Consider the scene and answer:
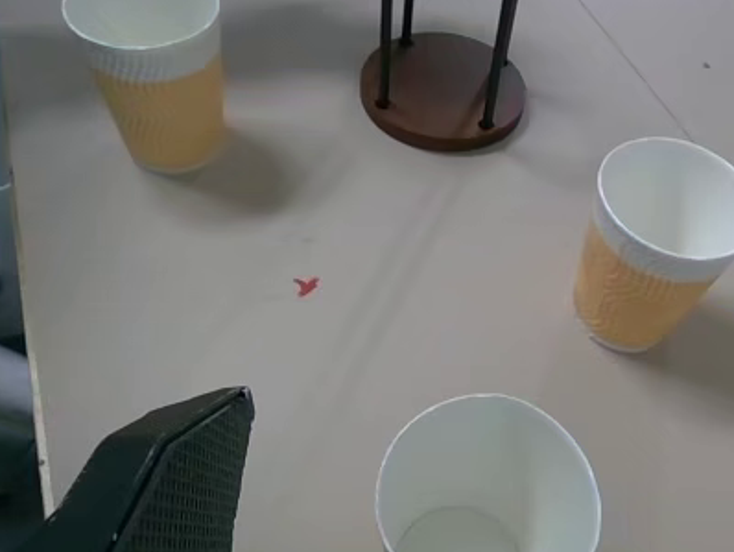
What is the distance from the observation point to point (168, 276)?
372 mm

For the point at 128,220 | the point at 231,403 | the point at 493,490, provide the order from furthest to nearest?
the point at 128,220 → the point at 493,490 → the point at 231,403

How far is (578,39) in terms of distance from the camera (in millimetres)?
513

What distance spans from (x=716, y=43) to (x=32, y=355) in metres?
0.493

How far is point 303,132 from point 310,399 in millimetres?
178

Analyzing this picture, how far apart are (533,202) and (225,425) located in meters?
0.347

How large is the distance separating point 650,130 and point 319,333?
260mm

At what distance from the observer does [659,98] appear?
0.480 m

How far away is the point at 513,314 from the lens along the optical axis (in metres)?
0.367

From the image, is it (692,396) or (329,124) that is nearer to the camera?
(692,396)

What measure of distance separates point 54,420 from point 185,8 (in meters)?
0.214

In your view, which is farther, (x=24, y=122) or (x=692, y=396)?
(x=24, y=122)

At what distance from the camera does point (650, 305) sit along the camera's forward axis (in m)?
0.318

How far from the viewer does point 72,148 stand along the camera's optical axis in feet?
1.391

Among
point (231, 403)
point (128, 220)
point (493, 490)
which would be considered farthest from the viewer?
point (128, 220)

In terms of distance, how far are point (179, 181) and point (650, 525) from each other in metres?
0.297

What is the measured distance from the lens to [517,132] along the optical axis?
1.482ft

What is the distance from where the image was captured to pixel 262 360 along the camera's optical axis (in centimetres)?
34.4

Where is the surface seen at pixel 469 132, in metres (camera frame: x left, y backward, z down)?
(-0.062, -0.438, -0.085)

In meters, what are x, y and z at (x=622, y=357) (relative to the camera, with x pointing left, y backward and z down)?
(-0.129, -0.354, 0.041)

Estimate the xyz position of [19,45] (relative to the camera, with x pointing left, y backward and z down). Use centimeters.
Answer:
(21.2, -47.6, -14.0)

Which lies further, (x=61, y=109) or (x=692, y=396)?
(x=61, y=109)

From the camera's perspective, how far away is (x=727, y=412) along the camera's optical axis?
33.6cm
